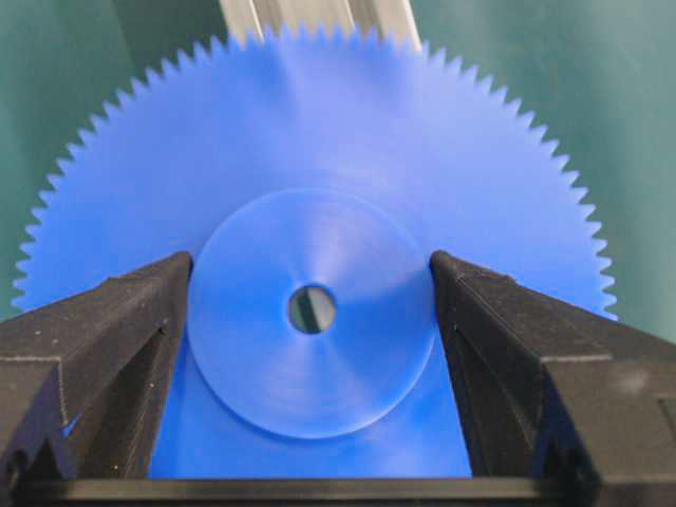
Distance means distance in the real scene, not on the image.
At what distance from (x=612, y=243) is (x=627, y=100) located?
4.8cm

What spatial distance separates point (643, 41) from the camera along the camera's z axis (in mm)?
215

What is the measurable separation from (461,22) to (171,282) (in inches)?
5.19

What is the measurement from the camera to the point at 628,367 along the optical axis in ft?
0.303

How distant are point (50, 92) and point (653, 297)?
228mm

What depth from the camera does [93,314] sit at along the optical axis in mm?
119

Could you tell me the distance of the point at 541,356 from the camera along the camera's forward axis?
97mm

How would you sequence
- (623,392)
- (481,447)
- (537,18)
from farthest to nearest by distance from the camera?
(537,18)
(481,447)
(623,392)

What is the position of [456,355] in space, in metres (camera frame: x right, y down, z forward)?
(0.028, 0.022, 0.142)

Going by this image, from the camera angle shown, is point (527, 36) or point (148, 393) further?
point (527, 36)

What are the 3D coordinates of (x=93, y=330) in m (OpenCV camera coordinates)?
(-0.039, 0.014, 0.114)

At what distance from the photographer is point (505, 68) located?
0.726ft

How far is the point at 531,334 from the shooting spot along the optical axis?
0.348 feet

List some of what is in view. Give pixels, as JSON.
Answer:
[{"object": "large gear", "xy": [318, 211]}]

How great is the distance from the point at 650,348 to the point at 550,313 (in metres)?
0.017

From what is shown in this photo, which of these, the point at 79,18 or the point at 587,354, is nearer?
the point at 587,354

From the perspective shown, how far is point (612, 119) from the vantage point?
222 mm

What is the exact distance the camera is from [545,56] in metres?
0.219
